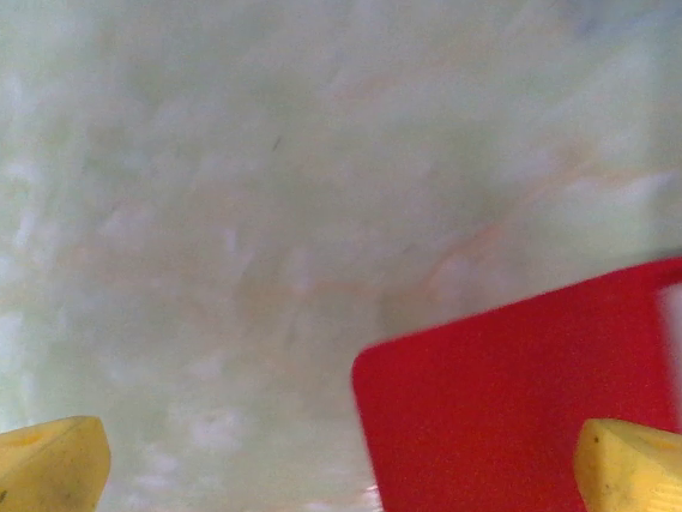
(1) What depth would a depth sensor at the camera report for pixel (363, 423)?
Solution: 4.9 in
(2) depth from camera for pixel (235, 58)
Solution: 4.9 in
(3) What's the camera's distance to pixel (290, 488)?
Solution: 5.2 in
